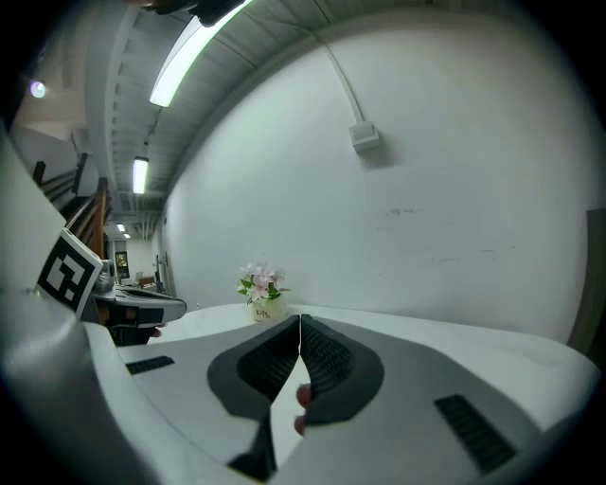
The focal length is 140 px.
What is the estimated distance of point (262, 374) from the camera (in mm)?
65

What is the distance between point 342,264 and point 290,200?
31.7cm

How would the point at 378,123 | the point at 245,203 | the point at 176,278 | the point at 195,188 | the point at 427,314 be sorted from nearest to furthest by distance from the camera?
the point at 427,314, the point at 378,123, the point at 245,203, the point at 195,188, the point at 176,278

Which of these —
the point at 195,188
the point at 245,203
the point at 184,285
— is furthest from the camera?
the point at 184,285

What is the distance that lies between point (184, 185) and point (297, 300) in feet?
6.382

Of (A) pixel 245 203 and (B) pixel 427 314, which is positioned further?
(A) pixel 245 203

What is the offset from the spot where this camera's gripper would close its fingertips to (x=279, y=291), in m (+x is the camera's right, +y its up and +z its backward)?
(-0.072, -0.107, -0.367)

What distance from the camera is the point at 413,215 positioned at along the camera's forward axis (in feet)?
1.106

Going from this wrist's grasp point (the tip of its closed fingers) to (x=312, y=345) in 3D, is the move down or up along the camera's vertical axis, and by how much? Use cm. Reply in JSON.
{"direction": "down", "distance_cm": 1.8}

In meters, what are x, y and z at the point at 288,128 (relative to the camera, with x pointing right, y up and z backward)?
(-0.066, 0.525, -0.542)

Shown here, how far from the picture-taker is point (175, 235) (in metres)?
1.685

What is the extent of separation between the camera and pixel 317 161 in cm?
48.1

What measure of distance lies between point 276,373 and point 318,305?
462 millimetres

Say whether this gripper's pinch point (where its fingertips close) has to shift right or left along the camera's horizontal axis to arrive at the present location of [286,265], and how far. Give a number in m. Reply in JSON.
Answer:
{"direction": "left", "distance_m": 0.061}

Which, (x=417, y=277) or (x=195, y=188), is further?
(x=195, y=188)

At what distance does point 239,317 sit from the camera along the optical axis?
459 mm

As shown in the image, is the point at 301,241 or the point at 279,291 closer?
the point at 279,291

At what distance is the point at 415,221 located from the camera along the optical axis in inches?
13.18

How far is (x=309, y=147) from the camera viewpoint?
49.5cm

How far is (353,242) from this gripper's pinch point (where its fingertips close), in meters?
0.371

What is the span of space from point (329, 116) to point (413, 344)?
0.750m

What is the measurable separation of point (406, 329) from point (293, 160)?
2.246 feet

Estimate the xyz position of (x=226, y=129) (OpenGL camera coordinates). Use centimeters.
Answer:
(-58.2, 88.1, -84.3)

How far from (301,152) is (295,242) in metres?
0.362

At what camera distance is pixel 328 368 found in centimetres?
7.1

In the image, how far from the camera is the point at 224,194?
827 mm

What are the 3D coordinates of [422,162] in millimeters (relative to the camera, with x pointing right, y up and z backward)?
(343, 235, -305)
